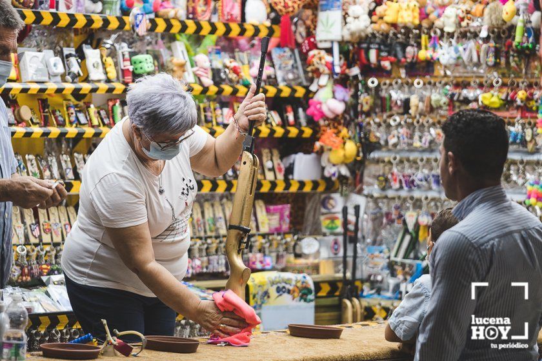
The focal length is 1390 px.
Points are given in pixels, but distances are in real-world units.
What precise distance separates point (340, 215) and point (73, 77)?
271cm

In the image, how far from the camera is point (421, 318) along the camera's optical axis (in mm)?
4568

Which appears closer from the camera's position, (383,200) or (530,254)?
(530,254)

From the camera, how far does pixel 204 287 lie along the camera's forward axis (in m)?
9.46

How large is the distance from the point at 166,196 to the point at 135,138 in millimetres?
265

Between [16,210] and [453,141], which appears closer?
[453,141]

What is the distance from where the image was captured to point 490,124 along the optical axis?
359 cm

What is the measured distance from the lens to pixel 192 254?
31.7 feet

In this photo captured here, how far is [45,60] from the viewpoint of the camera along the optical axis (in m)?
8.67

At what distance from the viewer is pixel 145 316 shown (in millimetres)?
5135

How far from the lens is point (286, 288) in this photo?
9.13 m

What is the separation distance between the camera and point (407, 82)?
32.8ft

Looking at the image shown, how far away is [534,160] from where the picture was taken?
30.0ft

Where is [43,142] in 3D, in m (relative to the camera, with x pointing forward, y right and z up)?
(9.07, -1.48, 0.25)

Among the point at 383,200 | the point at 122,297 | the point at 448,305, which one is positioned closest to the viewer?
the point at 448,305

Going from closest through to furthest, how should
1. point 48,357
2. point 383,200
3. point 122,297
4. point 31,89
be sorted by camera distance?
point 48,357 → point 122,297 → point 31,89 → point 383,200

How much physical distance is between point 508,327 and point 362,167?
677 cm

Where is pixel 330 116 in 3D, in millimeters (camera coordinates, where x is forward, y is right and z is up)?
(10150, 431, 469)

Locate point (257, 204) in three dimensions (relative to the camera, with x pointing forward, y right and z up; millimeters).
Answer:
(10379, -104, -176)

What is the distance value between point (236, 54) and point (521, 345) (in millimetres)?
6660

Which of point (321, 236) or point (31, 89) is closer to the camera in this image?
point (31, 89)

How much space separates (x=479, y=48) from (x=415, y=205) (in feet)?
4.49

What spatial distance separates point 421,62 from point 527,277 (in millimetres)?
6447
